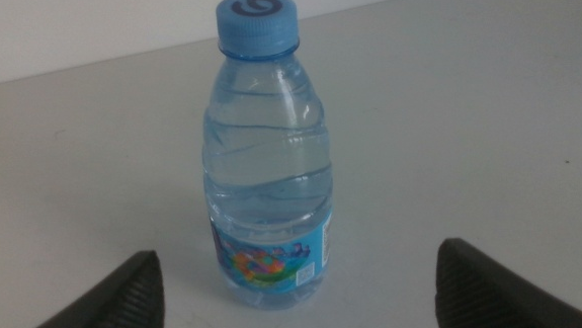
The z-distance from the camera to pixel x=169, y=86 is 0.456 meters.
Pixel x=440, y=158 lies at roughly 0.361 meters from the camera.
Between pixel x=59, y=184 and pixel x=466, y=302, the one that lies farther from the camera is pixel x=59, y=184.
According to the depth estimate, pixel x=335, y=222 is 0.305 meters from the camera.
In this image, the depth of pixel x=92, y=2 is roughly 0.453 meters.
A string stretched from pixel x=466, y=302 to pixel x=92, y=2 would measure 0.463 meters.
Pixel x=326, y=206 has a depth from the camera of 0.224 meters.
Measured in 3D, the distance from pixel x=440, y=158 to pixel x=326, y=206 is 0.172 meters.
